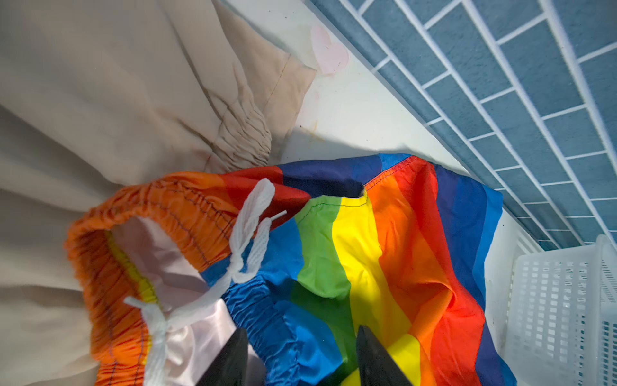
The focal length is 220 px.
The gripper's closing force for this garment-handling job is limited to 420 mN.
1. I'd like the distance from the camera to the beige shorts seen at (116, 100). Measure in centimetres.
The beige shorts seen at (116, 100) lie at roughly 11.6 centimetres from the camera.
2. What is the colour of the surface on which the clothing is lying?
White.
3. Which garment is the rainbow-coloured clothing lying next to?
The beige garment.
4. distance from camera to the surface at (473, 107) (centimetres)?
The depth at the surface at (473, 107) is 29.0 centimetres.
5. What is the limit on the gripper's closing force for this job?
420 mN.
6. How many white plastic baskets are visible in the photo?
There is one white plastic basket.
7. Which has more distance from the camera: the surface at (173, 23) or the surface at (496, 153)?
Of the surface at (496, 153) and the surface at (173, 23), the one with the larger depth is the surface at (496, 153).
